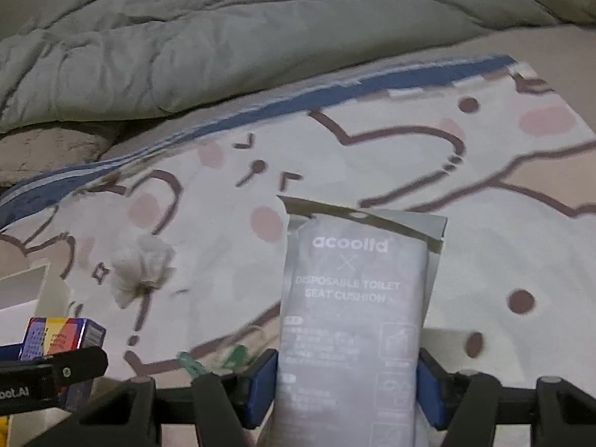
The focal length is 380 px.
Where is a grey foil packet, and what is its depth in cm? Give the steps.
Position in the image: (358, 271)
Edges: (281, 326), (419, 335)
Apparent size = √((419 - 281)² + (335 - 326)²) = 138 px
Physical size ≈ 5.0 cm
Depth = focal length · physical size / apparent size = 380 · 5.0 / 138 = 13.8 cm
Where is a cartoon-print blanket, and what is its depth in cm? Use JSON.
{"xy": [562, 273], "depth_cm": 25.5}
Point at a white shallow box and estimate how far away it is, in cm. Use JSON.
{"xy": [28, 292], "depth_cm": 36.9}
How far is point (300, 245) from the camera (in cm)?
14.9
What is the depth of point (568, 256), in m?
0.26
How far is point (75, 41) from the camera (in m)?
0.50
